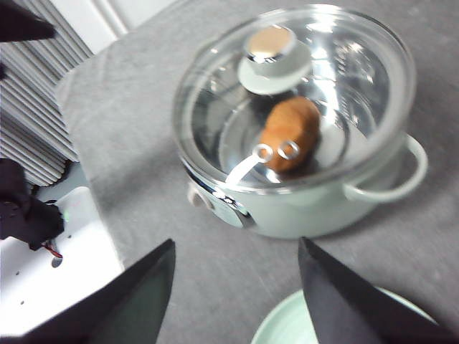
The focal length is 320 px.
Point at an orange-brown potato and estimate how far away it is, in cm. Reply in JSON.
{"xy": [294, 120], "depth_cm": 34.6}
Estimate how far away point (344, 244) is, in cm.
36.7
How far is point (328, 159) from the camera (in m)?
0.389
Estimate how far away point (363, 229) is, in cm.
36.9
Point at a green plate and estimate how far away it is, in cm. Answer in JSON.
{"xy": [287, 325], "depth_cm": 33.3}
